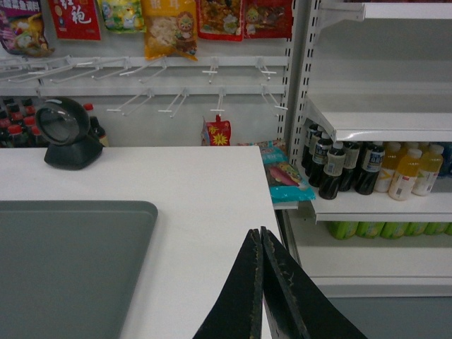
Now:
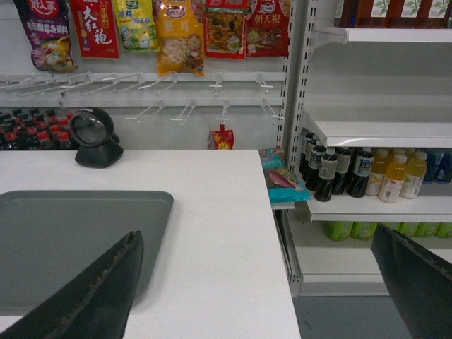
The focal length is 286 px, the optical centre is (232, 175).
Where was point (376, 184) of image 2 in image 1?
[386, 180]
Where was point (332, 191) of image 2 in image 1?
[339, 188]
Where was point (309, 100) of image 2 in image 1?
[314, 88]
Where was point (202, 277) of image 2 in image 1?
[190, 321]
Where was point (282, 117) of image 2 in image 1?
[285, 107]
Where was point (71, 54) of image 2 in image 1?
[45, 35]
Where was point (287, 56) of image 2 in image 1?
[290, 38]
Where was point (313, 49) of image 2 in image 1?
[320, 29]
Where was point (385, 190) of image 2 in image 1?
[396, 187]
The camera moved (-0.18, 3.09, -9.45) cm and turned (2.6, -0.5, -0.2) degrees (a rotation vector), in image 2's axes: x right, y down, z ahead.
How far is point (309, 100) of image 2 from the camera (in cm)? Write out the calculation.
In image 1: (314, 88)
Lens distortion: small
Without the rotation = (314, 88) rotated by (-2.6, 0.5, 0.2) degrees = (316, 102)
Disparity in x = 316 − 309 = 7 px, too small to triangulate
Estimated depth ≈ 114.1 cm
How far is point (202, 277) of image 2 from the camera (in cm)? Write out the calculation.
In image 1: (190, 321)
Lens distortion: small
Without the rotation = (190, 321) rotated by (-2.6, 0.5, 0.2) degrees = (191, 337)
Disparity in y = 337 − 277 = 60 px
Pixels from centre = 337 − 175 = 162 px
Depth = (focal length × move down − pixels from centre × move ahead) ÷ disparity = (286 × 3.09 − 162 × (-9.45)) ÷ 60 = (883.74 − (-1530.9)) ÷ 60 = 2414.64 ÷ 60 = 40.2 cm
